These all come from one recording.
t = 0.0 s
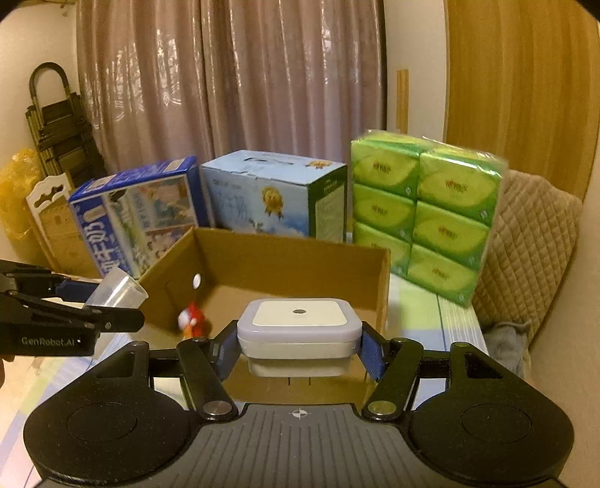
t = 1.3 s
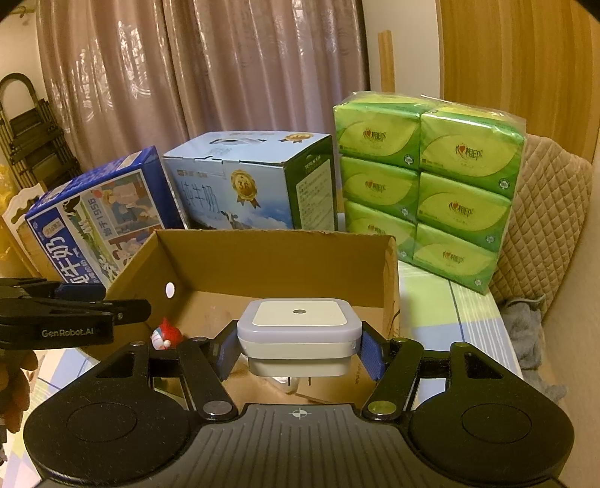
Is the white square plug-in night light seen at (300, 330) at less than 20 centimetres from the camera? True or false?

true

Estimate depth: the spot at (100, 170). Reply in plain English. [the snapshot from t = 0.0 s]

Around 151.0 centimetres.

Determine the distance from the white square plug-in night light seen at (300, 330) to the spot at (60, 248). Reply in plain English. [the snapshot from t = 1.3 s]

50.7 centimetres or so.

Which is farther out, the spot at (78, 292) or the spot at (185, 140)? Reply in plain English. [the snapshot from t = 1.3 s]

My answer is the spot at (185, 140).

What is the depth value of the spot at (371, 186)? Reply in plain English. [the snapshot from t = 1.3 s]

The camera is 39.4 centimetres from the spot at (371, 186).

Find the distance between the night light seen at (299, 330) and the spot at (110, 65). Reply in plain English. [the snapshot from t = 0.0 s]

~189.9 centimetres

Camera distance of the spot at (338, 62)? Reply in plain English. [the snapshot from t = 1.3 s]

Close to 100.9 centimetres.

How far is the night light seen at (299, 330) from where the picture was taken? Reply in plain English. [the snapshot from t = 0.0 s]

I'd say 11.3 centimetres.

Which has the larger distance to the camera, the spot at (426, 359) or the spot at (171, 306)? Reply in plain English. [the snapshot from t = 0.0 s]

That's the spot at (171, 306).

